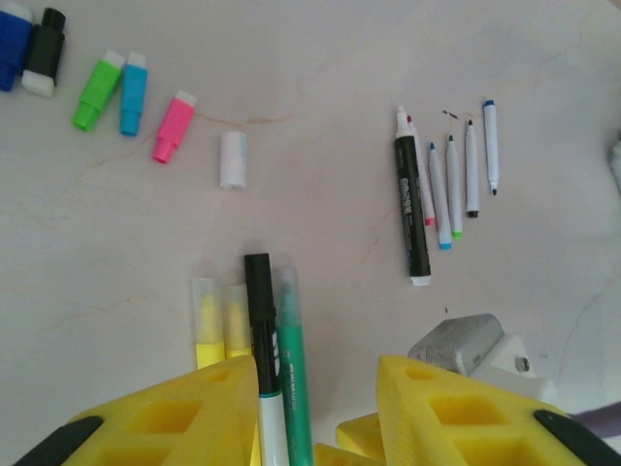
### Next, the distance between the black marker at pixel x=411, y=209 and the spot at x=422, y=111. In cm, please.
~8.9 cm

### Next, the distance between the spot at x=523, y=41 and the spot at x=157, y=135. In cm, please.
~39.3 cm

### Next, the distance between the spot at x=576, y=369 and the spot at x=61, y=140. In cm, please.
~49.6 cm

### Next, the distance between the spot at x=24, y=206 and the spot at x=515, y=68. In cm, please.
~43.3 cm

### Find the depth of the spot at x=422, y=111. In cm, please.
Somewhere near 31.6 cm.

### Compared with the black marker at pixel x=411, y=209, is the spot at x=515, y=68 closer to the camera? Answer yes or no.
No

